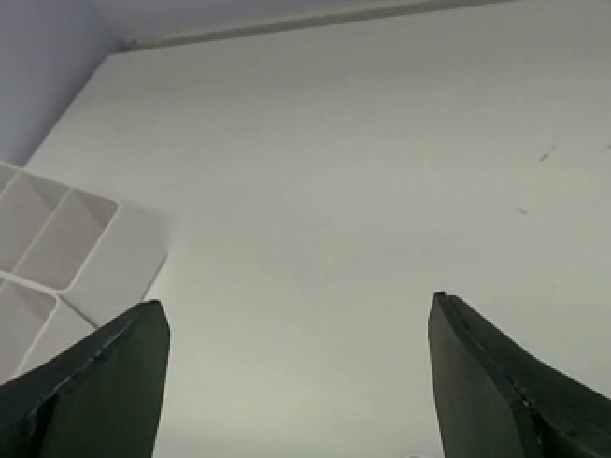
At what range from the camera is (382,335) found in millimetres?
499

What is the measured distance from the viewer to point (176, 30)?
0.98m

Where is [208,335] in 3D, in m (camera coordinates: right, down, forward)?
(-0.075, 0.083, 0.578)

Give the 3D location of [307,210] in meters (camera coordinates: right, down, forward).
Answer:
(0.002, -0.016, 0.613)

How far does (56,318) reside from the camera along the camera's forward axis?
572mm

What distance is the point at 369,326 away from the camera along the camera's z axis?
50.8cm

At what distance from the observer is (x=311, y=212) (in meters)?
0.61

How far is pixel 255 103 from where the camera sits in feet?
2.47

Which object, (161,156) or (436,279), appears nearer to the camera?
(436,279)

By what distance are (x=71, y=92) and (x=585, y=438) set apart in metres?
0.99

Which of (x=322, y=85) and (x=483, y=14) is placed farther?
(x=322, y=85)

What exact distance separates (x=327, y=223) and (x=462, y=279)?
135 mm

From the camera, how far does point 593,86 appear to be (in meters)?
0.55

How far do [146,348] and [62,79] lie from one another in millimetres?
915

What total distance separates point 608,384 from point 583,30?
0.31 m

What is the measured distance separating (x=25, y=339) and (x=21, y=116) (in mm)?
418

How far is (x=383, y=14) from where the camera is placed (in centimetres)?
78.5

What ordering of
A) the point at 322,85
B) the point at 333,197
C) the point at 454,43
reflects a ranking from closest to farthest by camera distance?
the point at 333,197, the point at 454,43, the point at 322,85

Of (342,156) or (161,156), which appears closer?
(342,156)

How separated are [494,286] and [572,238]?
5.9 cm

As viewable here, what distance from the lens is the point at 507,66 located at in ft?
2.00

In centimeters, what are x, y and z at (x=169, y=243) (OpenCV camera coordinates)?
(-12.3, 1.3, 67.4)

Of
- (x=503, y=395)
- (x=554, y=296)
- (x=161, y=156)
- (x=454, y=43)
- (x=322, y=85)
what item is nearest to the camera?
(x=503, y=395)
